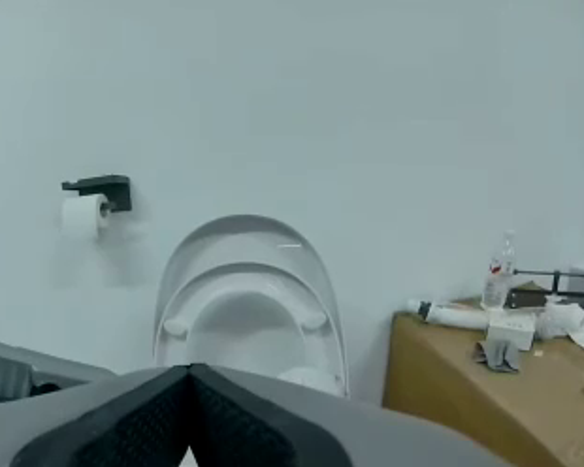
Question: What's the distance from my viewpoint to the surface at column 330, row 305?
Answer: approx. 52.7 cm

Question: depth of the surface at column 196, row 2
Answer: approx. 68.4 cm

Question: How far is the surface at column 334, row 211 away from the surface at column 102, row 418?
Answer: approx. 77.9 cm

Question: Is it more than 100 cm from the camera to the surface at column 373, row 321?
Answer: no

